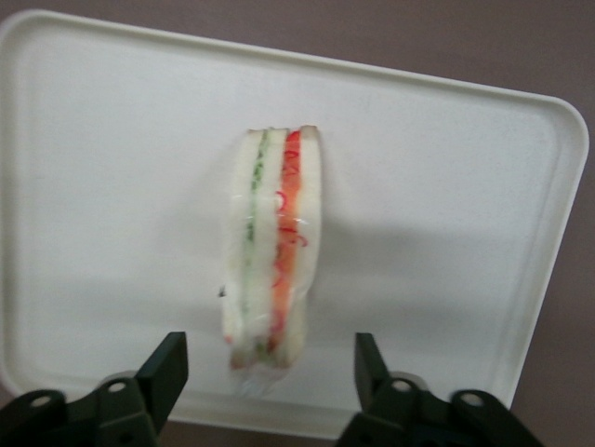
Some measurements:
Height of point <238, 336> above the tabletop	7.0 centimetres
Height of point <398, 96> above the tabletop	0.0 centimetres
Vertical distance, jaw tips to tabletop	9.8 centimetres
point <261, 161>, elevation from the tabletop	4.5 centimetres
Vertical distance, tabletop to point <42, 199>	0.0 centimetres
